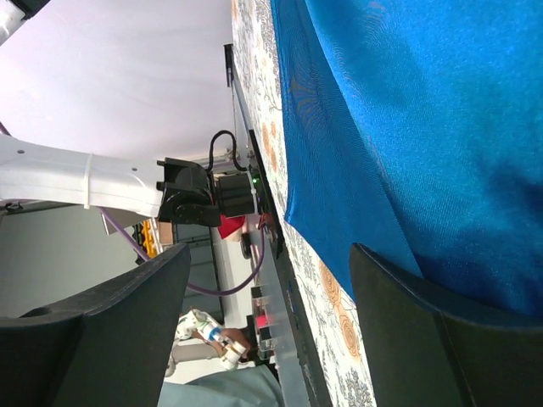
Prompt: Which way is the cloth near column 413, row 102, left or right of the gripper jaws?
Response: right

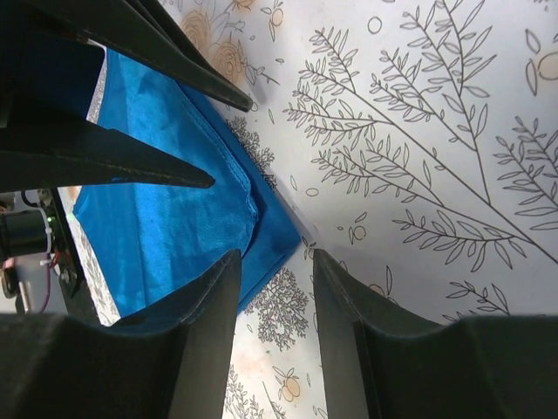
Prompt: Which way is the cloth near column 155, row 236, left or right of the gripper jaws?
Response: left

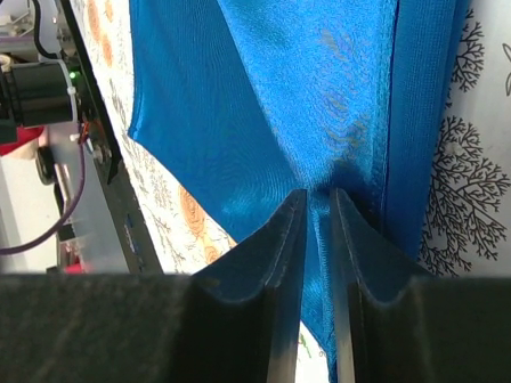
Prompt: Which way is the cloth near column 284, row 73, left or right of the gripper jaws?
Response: left

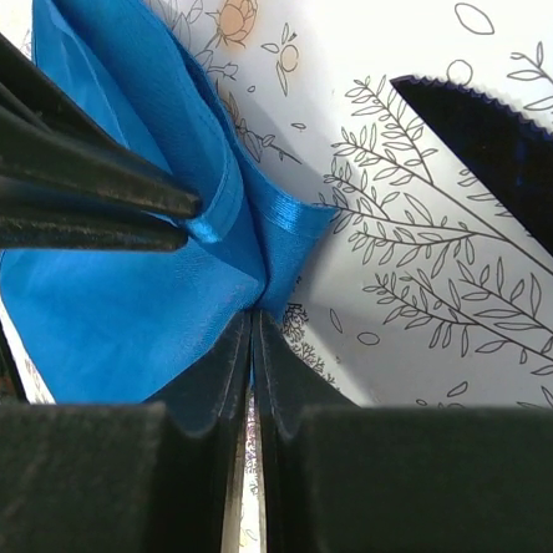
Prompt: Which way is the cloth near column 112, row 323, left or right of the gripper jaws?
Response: left

